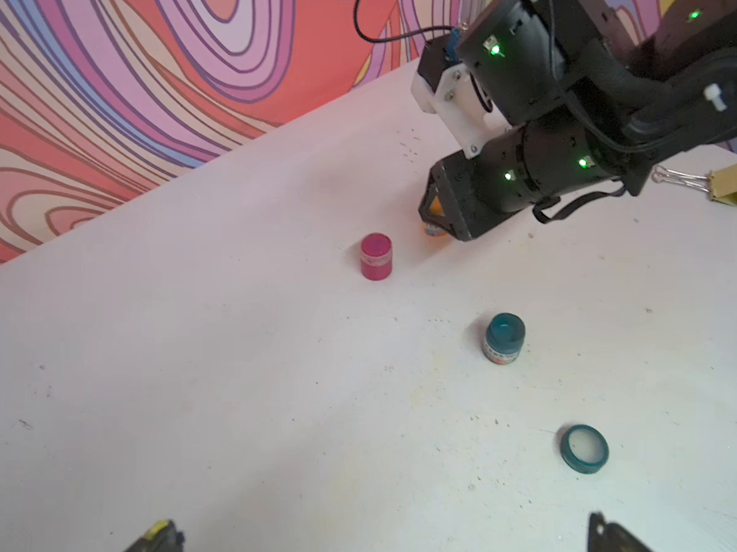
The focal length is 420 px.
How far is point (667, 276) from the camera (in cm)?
42.8
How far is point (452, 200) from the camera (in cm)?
33.4
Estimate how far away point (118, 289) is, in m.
0.43
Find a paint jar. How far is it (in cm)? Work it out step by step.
Location: (504, 331)
Opposite edges: (494, 361), (513, 314)
Size in the image = √((513 - 494)² + (361 - 314)²) = 51 px
Physical size ≈ 4.3 cm
Distance from the camera = focal length · physical size / size in the image = 420 · 4.3 / 51 = 35.4 cm
